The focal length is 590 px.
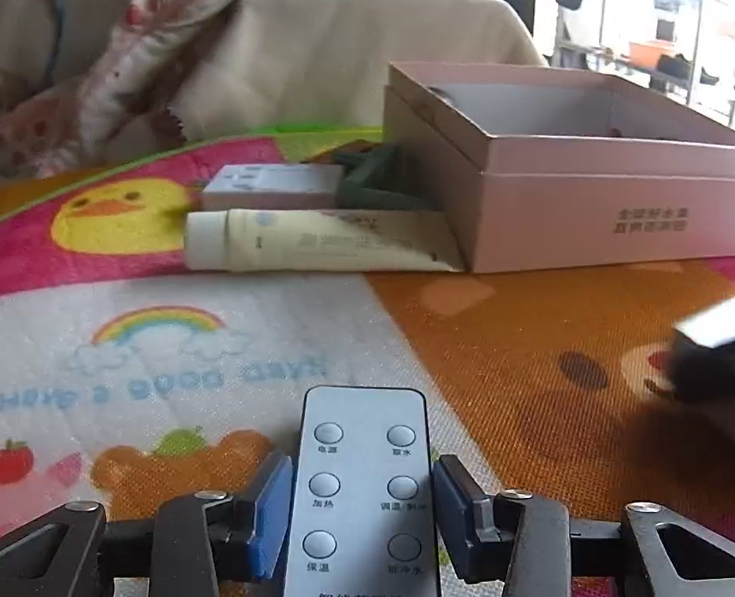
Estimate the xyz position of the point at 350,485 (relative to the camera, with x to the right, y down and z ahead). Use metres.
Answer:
(-0.004, 0.044, 0.133)

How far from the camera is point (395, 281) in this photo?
10.81 inches

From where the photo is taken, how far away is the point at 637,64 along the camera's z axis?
2121 mm

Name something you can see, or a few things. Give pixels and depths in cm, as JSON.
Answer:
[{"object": "flat grey remote", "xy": [363, 501], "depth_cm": 13.0}, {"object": "fuzzy cartoon mat", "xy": [514, 344], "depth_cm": 23.4}]

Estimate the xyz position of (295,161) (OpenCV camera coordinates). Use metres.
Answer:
(-0.052, -0.100, 0.420)

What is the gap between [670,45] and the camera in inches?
83.64

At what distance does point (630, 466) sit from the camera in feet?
0.575

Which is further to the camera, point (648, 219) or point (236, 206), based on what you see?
point (236, 206)

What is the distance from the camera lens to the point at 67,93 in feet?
2.124

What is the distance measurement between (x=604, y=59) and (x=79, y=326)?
2.678 metres

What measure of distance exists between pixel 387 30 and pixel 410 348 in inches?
14.12

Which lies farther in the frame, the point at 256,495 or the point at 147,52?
the point at 147,52

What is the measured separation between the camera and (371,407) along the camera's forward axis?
5.98 inches

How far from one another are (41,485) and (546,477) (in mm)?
161

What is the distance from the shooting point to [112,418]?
187 millimetres

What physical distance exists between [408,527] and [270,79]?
17.05 inches

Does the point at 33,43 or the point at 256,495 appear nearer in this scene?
the point at 256,495

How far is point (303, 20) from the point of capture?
0.459 m
